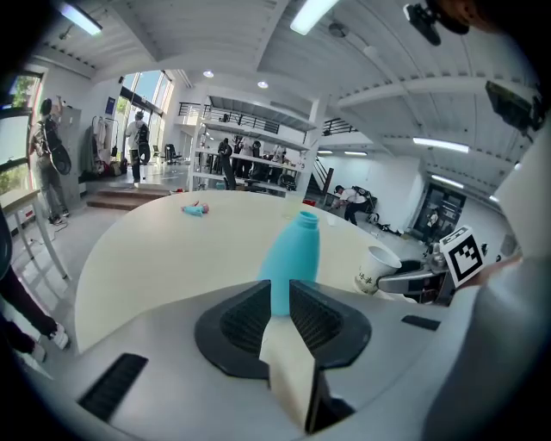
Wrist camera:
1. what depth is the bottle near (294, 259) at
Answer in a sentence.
Relative to the camera, the bottle near (294, 259) sits at a depth of 14.2 cm.
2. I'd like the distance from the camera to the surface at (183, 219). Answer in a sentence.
The distance from the camera to the surface at (183, 219) is 33.4 cm.
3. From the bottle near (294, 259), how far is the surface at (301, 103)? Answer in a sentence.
Taking depth into account, the bottle near (294, 259) and the surface at (301, 103) are 836.1 cm apart.
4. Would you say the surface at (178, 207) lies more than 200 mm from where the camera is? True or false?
True.
